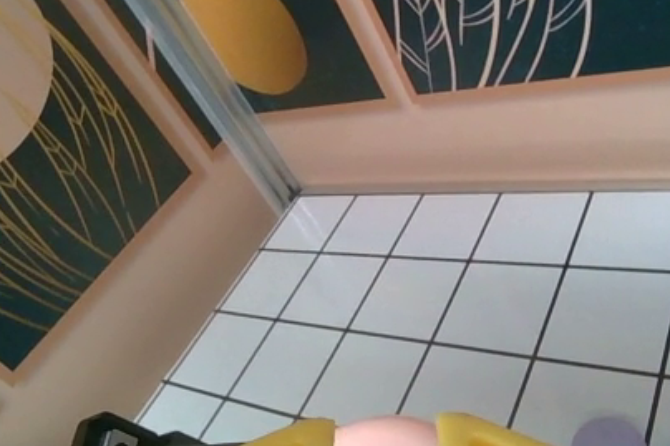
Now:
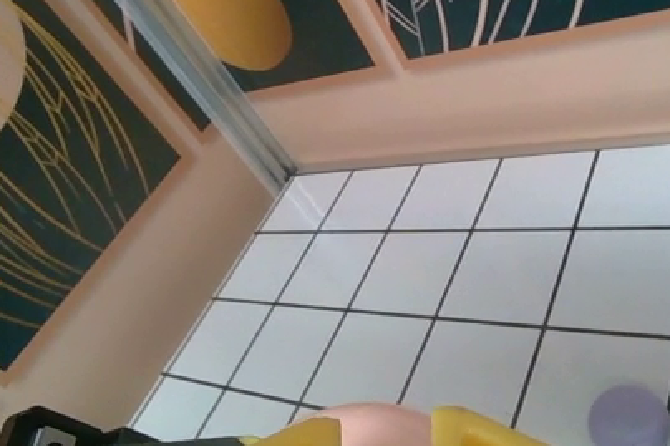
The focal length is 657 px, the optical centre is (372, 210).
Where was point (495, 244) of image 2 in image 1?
[490, 276]
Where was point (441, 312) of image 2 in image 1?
[437, 337]
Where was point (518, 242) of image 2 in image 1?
[512, 275]
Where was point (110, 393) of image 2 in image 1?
[112, 397]
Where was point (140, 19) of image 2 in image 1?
[162, 38]
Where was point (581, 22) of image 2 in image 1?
[582, 73]
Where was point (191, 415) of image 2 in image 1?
[191, 422]
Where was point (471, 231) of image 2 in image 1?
[469, 261]
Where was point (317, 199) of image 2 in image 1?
[320, 221]
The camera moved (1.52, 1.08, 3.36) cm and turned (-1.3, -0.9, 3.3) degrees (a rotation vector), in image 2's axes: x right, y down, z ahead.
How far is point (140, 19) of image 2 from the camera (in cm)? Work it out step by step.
Same point in image 1: (162, 38)
Lens distortion: small
Without the rotation = (162, 38) rotated by (1.3, 0.9, -3.3) degrees = (162, 35)
Disparity in x = 162 - 140 = 22 px
Pixels from centre = 162 - 372 = -210 px
Depth = (focal length * move right - pixels from centre * move ahead) / disparity = (657 * 1.52 - (-210) * 3.36) / 22 = (998.64 - (-705.6)) / 22 = 1704.24 / 22 = 77.5 cm
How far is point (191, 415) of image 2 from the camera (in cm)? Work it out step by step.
Same point in image 1: (191, 422)
Lens distortion: small
Without the rotation = (191, 422) rotated by (1.3, 0.9, -3.3) degrees = (215, 414)
Disparity in x = 215 - 191 = 24 px
Pixels from centre = 215 - 372 = -157 px
Depth = (focal length * move right - pixels from centre * move ahead) / disparity = (657 * 1.52 - (-157) * 3.36) / 24 = (998.64 - (-527.52)) / 24 = 1526.16 / 24 = 63.6 cm
